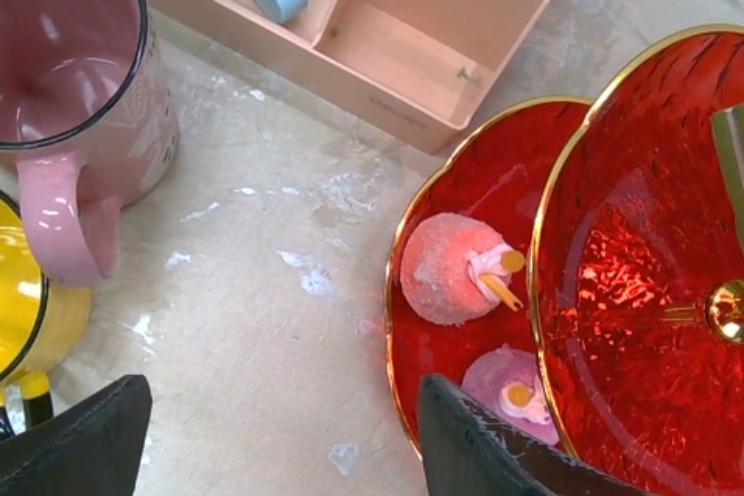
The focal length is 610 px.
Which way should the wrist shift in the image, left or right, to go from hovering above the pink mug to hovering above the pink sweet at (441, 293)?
right
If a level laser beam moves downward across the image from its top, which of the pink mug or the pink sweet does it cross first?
the pink mug
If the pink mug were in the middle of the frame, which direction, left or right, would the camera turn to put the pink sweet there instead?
right
